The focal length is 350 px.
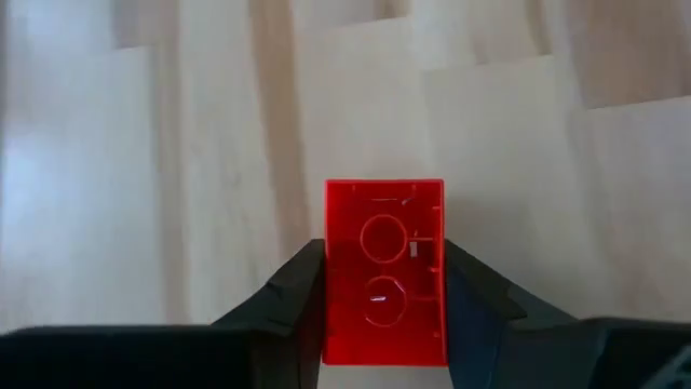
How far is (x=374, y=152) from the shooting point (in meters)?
0.118

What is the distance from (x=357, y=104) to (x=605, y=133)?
0.266 feet

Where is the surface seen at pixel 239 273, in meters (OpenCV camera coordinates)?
(-0.036, 0.025, 0.115)

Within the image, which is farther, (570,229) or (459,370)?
(570,229)

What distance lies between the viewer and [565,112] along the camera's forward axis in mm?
114

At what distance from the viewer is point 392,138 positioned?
118 mm

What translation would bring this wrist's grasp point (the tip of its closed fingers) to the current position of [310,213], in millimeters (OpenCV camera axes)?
(-23, -14, 7)

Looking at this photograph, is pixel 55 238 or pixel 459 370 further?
pixel 55 238

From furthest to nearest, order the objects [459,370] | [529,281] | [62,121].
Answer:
1. [62,121]
2. [529,281]
3. [459,370]

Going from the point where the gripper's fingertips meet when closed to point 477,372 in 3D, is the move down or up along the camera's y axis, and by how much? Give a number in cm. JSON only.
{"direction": "down", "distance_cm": 1.7}

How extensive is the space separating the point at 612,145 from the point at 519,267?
50 millimetres

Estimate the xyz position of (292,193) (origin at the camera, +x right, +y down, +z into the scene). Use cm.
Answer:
(-1.9, -0.1, 11.8)

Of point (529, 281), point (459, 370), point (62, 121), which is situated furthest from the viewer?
point (62, 121)

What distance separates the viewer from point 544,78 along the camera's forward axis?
0.116 m

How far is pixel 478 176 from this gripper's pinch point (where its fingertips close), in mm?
42

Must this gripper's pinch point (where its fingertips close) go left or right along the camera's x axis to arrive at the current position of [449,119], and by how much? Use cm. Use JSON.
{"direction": "right", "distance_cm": 2.4}

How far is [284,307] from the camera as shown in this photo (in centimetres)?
6.5

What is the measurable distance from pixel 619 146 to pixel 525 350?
0.292 ft

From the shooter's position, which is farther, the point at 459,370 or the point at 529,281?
the point at 529,281

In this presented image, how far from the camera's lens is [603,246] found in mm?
107

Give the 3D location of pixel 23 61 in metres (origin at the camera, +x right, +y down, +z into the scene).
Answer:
(-0.127, -0.054, 0.136)

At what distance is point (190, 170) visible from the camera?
12.3 centimetres

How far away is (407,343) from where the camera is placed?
3.49 inches

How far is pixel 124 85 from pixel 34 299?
0.082m

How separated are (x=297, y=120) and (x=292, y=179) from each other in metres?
0.021

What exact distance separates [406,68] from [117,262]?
0.395ft

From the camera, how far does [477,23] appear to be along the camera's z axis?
0.121 metres
